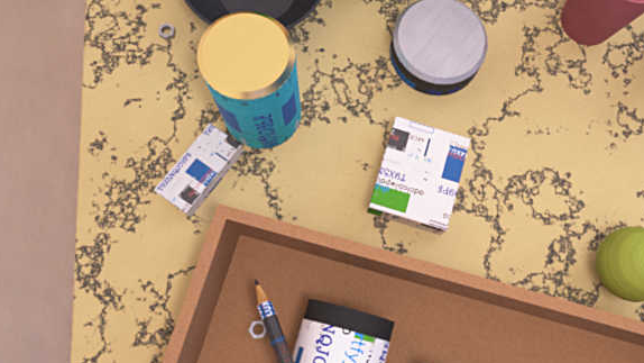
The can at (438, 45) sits 50.8cm from the camera.
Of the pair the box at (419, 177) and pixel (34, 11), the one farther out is pixel (34, 11).
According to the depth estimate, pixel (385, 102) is 53.2cm from the camera.
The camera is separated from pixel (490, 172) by 51.6cm.
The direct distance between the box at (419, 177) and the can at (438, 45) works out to 11.8cm.
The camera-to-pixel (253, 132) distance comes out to 47.4cm.
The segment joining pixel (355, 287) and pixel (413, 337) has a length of 6.3cm.
